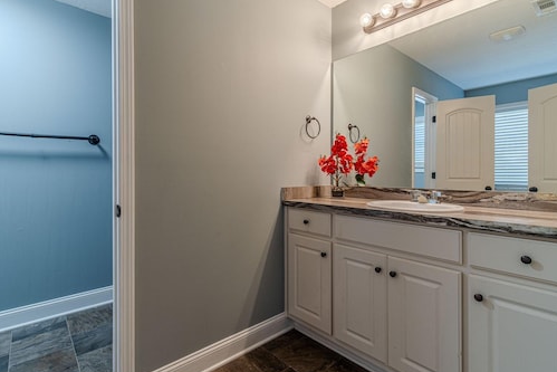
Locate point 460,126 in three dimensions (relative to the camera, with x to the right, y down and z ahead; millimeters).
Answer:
(1038, -343, 1606)

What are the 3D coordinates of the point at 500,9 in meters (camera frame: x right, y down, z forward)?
(1.15, -0.92, 1.44)

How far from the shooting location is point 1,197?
1.77m

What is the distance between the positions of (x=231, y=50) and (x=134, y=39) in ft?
1.73

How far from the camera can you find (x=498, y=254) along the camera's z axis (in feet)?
3.41

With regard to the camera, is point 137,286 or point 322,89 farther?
point 322,89

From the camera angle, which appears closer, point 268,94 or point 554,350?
point 554,350

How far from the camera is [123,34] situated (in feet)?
3.73

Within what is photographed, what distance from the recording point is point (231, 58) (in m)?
1.53

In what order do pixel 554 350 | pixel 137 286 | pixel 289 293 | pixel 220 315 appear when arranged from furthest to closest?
pixel 289 293 > pixel 220 315 > pixel 137 286 > pixel 554 350

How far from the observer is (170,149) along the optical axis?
1.33m

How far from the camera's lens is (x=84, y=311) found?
212 centimetres

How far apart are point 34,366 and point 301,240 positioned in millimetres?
1641

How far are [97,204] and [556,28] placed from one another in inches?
121

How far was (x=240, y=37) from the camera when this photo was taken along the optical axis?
1569 mm

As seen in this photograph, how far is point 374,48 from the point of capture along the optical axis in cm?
193

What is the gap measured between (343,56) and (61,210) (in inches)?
96.1

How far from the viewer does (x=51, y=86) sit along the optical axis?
194 cm

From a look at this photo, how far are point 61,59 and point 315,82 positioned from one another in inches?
76.0

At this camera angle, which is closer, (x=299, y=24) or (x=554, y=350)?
(x=554, y=350)

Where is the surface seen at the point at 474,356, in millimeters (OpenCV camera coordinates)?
(744, 647, 1104)

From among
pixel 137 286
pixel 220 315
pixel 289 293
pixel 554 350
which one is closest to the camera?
pixel 554 350

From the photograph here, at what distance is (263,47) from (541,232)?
62.3 inches
